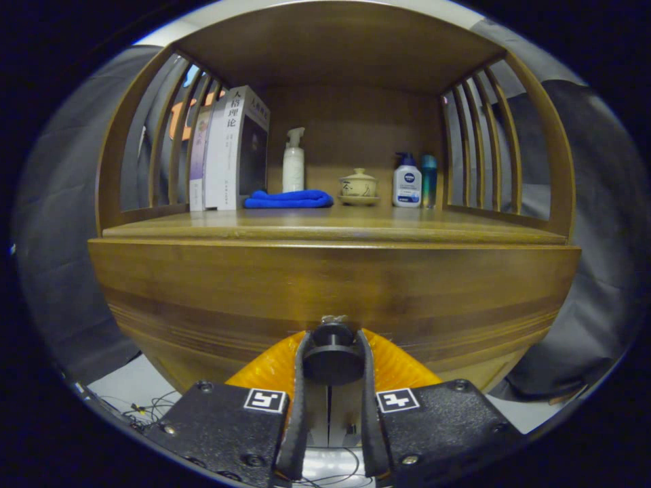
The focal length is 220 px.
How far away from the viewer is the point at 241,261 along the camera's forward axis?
0.440ft

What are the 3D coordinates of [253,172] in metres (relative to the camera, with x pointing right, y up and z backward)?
(-0.144, 0.162, -0.394)

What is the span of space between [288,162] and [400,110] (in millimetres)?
316

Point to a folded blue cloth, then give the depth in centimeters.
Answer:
(289,199), 34.5 centimeters

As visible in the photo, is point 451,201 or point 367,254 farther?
point 451,201

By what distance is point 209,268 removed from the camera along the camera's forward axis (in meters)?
0.137

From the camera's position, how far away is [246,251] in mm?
132

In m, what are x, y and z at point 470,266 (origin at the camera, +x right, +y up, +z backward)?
(0.102, -0.017, -0.129)

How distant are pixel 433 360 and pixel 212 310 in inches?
7.61

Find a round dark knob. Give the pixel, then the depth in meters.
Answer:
(332, 352), 0.099 meters

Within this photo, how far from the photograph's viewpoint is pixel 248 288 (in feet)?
0.454

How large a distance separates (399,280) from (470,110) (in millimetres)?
435

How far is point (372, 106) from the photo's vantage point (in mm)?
419

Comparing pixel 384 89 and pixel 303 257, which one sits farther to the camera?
pixel 384 89

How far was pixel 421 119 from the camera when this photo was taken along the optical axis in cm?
41.8

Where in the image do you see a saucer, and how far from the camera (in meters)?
(359, 202), 0.408 meters

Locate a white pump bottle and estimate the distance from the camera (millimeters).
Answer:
(293,163), 423 millimeters

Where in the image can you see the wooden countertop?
[331, 227]

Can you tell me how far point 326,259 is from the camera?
0.433 ft

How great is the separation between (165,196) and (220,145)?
13.5 cm

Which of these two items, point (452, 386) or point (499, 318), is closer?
point (452, 386)

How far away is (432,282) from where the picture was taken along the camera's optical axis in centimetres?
13.3
